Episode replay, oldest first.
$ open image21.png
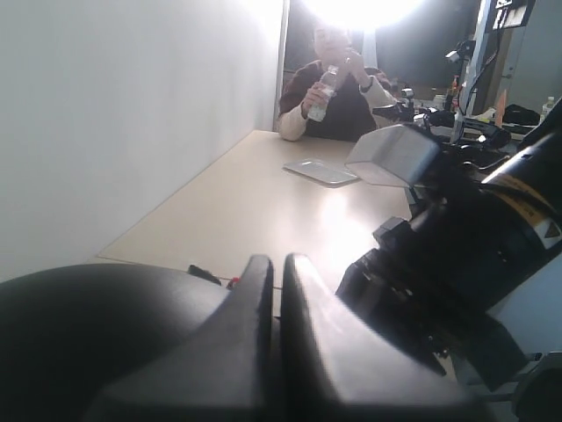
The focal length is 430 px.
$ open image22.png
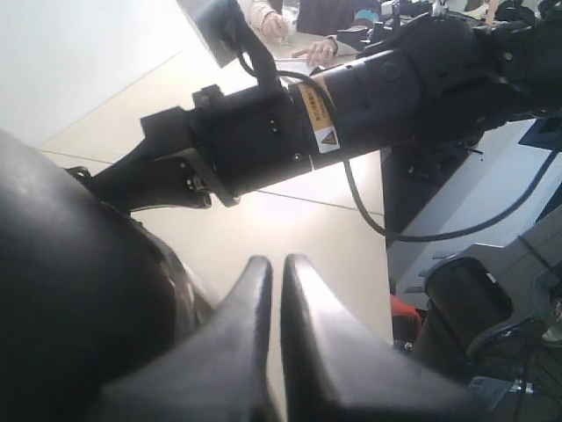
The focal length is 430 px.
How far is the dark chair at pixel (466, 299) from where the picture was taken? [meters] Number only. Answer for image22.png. 0.39
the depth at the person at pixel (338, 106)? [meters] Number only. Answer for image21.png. 1.90
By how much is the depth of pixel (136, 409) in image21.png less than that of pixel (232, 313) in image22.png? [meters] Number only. 0.03
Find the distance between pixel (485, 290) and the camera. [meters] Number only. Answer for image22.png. 0.39
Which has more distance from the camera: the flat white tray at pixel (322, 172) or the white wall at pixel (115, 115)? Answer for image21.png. flat white tray
